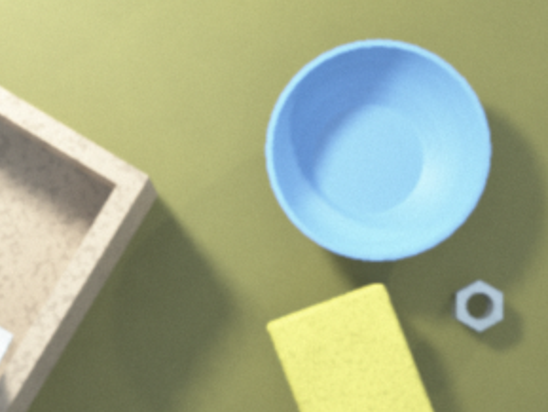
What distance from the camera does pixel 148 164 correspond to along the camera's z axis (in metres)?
0.55

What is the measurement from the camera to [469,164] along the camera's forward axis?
53.6 centimetres

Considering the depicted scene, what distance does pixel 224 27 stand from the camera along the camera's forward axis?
563mm

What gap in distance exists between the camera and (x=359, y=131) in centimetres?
55.6

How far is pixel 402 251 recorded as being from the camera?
0.52 meters

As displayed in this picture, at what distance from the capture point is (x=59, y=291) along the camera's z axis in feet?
1.53
